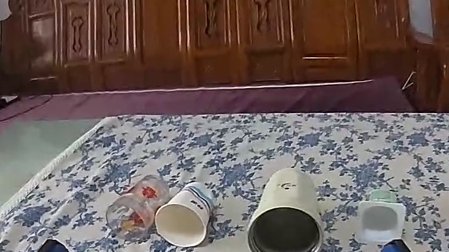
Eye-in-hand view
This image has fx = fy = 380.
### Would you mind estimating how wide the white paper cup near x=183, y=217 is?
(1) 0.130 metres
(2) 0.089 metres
2

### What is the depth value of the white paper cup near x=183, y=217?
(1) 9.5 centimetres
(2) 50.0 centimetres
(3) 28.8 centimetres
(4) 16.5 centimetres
2

